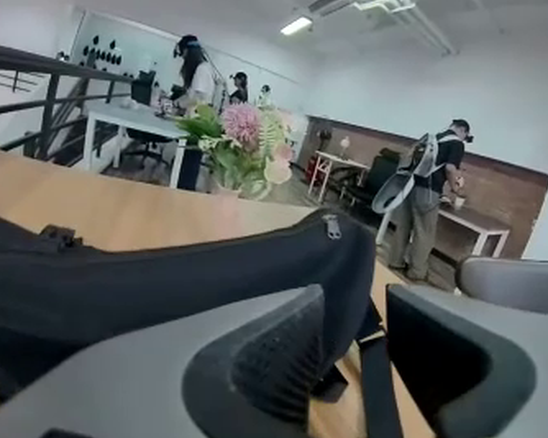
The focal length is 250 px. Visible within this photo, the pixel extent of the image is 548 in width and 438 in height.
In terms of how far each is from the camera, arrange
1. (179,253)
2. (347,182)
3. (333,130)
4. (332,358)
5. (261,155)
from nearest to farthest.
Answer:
(179,253) → (332,358) → (261,155) → (347,182) → (333,130)

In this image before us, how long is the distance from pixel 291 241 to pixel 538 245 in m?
2.660

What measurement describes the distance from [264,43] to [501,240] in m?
5.853

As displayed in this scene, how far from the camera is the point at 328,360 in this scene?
10.37 inches

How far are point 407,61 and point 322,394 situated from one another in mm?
4232

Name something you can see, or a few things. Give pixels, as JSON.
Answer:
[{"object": "strap", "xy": [381, 424]}, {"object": "bag", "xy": [118, 276]}]

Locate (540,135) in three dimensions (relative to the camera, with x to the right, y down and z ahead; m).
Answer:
(2.613, -0.726, 1.438)

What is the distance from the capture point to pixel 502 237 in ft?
6.207

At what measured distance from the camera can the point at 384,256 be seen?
99.96 inches

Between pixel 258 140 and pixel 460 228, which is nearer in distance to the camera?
pixel 258 140

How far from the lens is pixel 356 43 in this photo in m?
3.881

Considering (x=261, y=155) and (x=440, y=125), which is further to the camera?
(x=440, y=125)

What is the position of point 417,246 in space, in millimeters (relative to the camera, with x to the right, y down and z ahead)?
(1330, 317, 2108)

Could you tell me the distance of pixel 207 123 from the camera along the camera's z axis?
0.411m

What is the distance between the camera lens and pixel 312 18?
319.9 centimetres

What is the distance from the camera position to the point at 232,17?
4445 mm

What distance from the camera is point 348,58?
4.234 metres

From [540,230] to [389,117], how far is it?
2.683 metres
